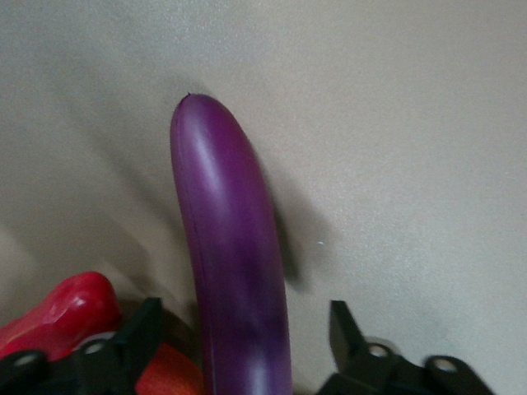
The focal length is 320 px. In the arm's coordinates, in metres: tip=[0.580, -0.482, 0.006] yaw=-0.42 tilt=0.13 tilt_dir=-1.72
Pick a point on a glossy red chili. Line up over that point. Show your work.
Glossy red chili: at (66, 312)
Where the gripper would land: (246, 321)
Error right in the image ~ -0.065 m
Error up in the image ~ 0.031 m
Image right, in the arm's axes = (cos(yaw), sin(yaw)) = (cos(-0.42), sin(-0.42)) = (0.913, -0.408)
Image up, in the arm's axes = (-sin(yaw), cos(yaw)) = (0.408, 0.913)
Move = error right * image right + error up * image up = -0.065 * (0.913, -0.408) + 0.031 * (0.408, 0.913) = (-0.047, 0.055) m
Goal = tip + move = (0.580, -0.482) + (-0.047, 0.055) = (0.533, -0.427) m
Length of the move = sqrt((-0.047)**2 + 0.055**2) = 0.072 m
Lined up before the move (within 0.02 m)? 0.072 >= 0.02, so no
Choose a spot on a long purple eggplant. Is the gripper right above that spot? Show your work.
Long purple eggplant: at (230, 254)
Where the gripper would land: (246, 321)
Error right in the image ~ -0.003 m
Error up in the image ~ 0.051 m
Image right, in the arm's axes = (cos(yaw), sin(yaw)) = (cos(-0.42), sin(-0.42)) = (0.913, -0.408)
Image up, in the arm's axes = (-sin(yaw), cos(yaw)) = (0.408, 0.913)
Move = error right * image right + error up * image up = -0.003 * (0.913, -0.408) + 0.051 * (0.408, 0.913) = (0.018, 0.048) m
Goal = tip + move = (0.580, -0.482) + (0.018, 0.048) = (0.598, -0.434) m
Length of the move = sqrt(0.018**2 + 0.048**2) = 0.051 m
Lined up (within 0.02 m)? 0.051 >= 0.02, so no
